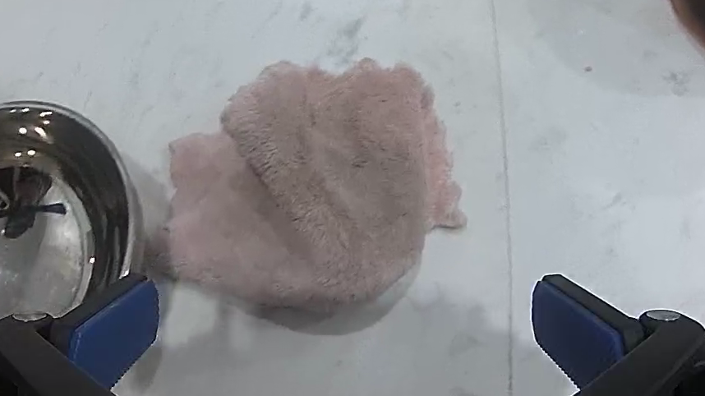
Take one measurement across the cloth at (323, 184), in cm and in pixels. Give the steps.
Real size ~ 13.1 cm
Edges: (174, 190), (452, 179)
Apparent size = sqrt((452 - 174)**2 + (190 - 179)**2) = 278 px
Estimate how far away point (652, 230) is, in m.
0.271
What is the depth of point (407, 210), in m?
0.250
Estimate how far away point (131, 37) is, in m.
0.340
